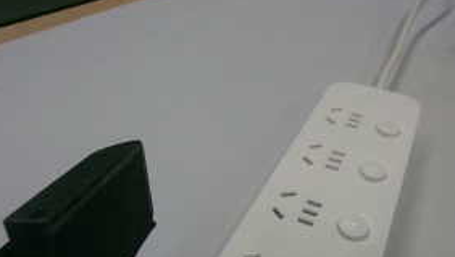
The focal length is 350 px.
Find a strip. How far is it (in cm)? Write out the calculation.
Position in the image: (318, 228)
Opposite edges: (250, 208), (384, 244)
Apparent size = √((384 − 250)² + (244 − 208)²) = 139 px
Physical size ≈ 6.7 cm
Distance = focal length × physical size / apparent size = 350 × 6.7 / 139 = 16.9 cm
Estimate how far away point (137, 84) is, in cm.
32.2
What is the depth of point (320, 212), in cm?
17.7
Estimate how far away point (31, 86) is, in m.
0.319
